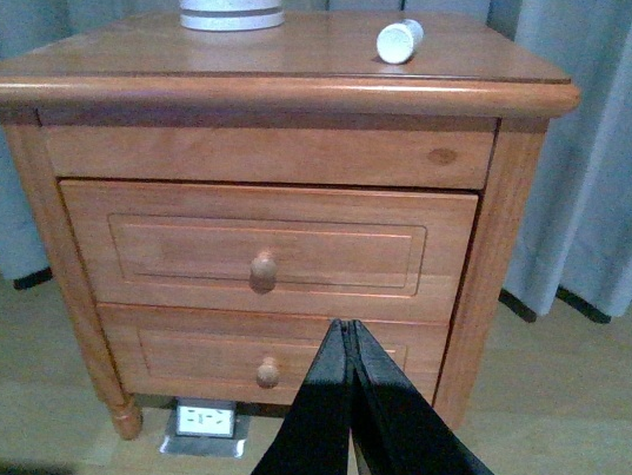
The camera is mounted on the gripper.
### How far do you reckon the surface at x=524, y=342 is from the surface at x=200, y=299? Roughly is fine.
60 centimetres

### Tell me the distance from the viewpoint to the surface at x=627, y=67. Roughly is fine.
62 centimetres

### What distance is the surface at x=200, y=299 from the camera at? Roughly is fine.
49 centimetres

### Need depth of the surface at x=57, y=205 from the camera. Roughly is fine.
44 centimetres

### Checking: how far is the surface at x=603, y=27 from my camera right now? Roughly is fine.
64 centimetres

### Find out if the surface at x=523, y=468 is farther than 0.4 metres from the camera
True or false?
true

